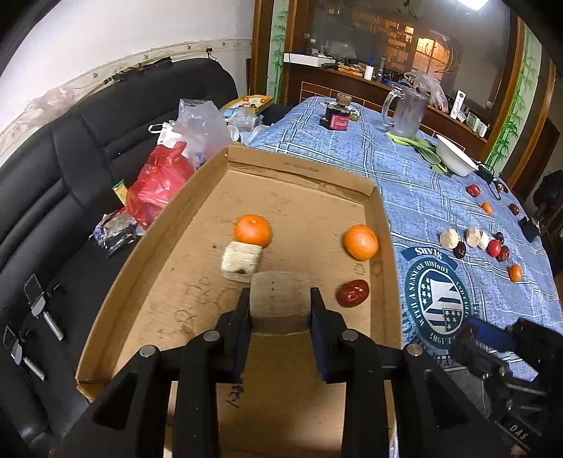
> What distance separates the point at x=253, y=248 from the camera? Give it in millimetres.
165 mm
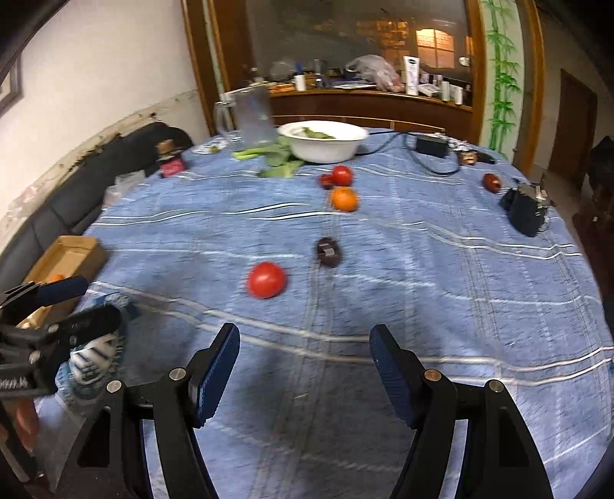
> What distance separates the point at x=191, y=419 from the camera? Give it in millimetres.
58 mm
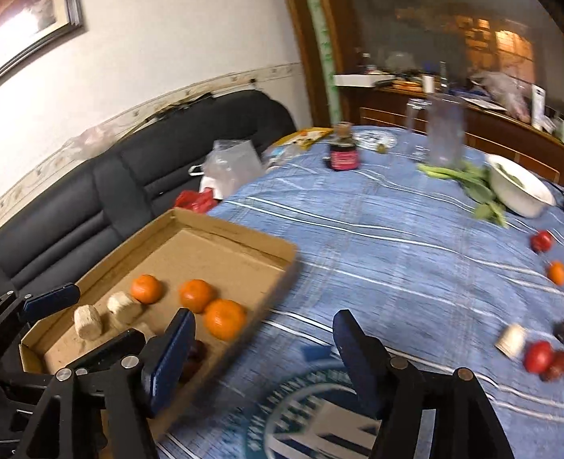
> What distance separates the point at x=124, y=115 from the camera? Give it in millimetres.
936 mm
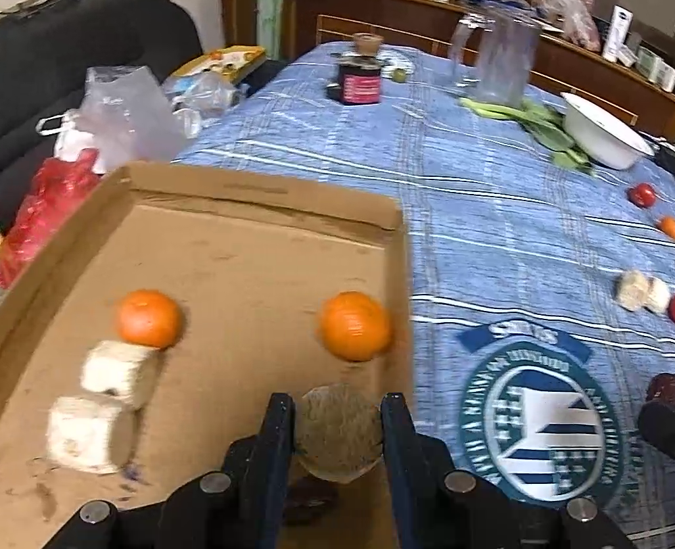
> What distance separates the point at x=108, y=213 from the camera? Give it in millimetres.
248 mm
